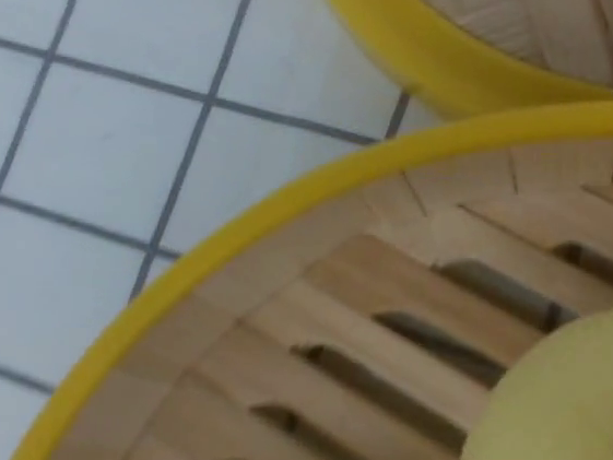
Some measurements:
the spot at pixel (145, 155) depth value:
27.0 centimetres
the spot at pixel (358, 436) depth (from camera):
18.8 centimetres
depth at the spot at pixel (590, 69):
20.9 centimetres
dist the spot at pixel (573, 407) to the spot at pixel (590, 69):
10.3 centimetres
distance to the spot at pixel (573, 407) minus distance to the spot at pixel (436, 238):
-6.2 centimetres
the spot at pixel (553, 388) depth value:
13.0 centimetres
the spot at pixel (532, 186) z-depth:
18.1 centimetres
